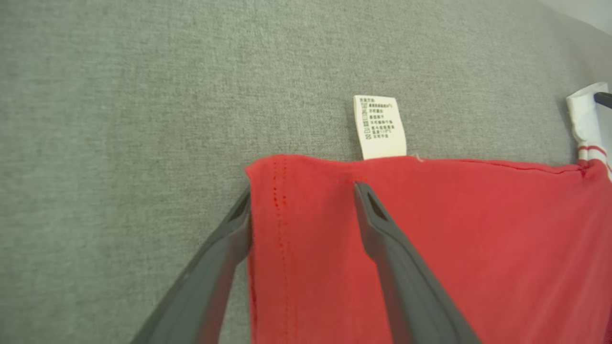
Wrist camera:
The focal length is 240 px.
Input: Report the depth value at the spot at <224, 268>. No need to be exact.
Output: Around 7 centimetres.
Input: The white care label at <380, 126> is how far from the camera? No need to be exact.
Output: Its depth is about 12 centimetres.
Input: For this image, determine the depth of the spot at <343, 178>. No need to be exact.
Output: About 11 centimetres from the camera.
Input: What's nearer the camera in this picture, the spot at <516, 261> or the spot at <93, 145>?
Output: The spot at <93, 145>, it seems.
